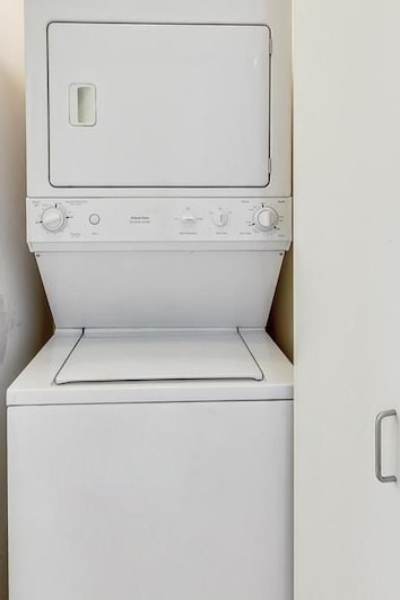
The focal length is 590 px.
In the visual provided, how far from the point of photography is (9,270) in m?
2.11

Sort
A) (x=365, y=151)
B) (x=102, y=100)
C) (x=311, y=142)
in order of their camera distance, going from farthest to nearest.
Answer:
(x=102, y=100) → (x=311, y=142) → (x=365, y=151)

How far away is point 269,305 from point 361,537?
1.07 m

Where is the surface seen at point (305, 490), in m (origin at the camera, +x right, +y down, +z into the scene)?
(0.27, 0.50, 1.53)

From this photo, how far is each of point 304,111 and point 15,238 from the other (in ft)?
4.05

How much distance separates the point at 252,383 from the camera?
5.43 feet

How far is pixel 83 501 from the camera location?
63.0 inches

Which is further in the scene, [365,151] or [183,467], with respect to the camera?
[183,467]

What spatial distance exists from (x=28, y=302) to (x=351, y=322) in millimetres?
1532

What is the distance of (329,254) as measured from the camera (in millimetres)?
1343

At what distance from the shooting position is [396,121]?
40.5 inches

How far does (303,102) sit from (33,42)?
910 millimetres

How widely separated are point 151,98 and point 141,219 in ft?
1.27

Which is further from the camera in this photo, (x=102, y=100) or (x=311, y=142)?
(x=102, y=100)

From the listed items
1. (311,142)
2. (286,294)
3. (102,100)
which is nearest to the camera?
(311,142)

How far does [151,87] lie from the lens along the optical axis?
1869 millimetres

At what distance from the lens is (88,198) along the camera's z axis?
1.87m

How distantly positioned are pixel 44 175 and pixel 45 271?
1.08 feet

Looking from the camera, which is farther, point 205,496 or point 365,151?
point 205,496

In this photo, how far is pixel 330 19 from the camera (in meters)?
1.29

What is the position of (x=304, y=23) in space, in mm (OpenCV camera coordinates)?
(258, -686, 1457)

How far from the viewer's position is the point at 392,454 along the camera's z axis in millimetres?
1063

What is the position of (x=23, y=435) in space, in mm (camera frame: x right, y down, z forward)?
(-480, 368, 1578)
